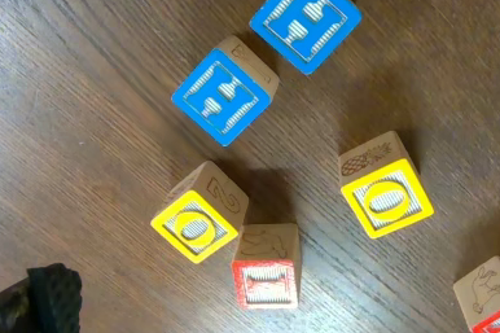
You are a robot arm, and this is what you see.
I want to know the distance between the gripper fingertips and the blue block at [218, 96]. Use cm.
9.0 cm.
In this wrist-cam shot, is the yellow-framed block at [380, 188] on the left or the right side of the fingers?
Right.
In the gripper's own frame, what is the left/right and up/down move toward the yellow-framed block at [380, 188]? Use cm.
Right: 4.0 cm, down: 2.4 cm.
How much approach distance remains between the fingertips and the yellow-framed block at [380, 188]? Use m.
0.078 m.
